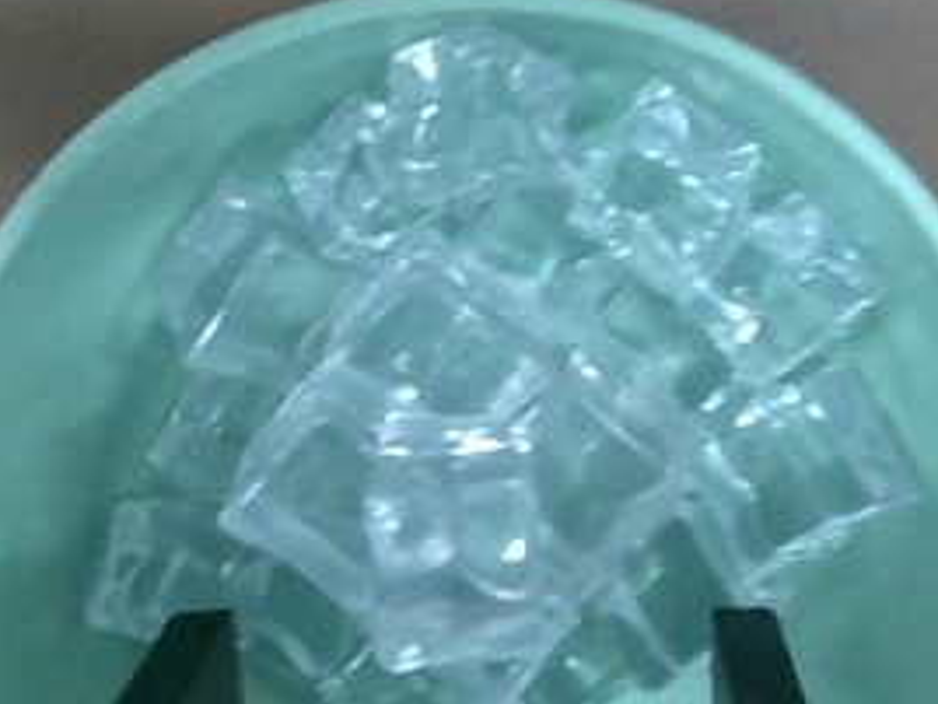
width across the ice at column 789, row 288 (centimetres) = 2.2
